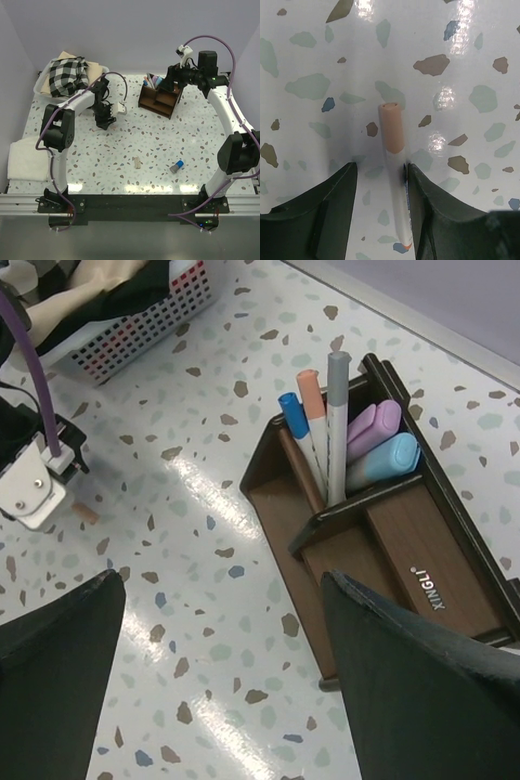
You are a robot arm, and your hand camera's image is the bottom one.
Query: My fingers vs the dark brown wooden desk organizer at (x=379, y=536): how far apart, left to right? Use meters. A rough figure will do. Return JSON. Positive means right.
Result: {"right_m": 0.10}
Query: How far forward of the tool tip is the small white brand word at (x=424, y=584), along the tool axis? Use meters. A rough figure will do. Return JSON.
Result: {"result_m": 0.05}
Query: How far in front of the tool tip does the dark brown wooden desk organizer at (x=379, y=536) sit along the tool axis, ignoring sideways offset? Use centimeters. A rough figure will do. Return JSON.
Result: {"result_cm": 8}
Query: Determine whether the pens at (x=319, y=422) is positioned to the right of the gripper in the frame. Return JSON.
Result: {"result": true}
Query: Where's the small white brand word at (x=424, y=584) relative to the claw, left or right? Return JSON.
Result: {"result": "right"}
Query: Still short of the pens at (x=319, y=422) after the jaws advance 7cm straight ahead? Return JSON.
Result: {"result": true}
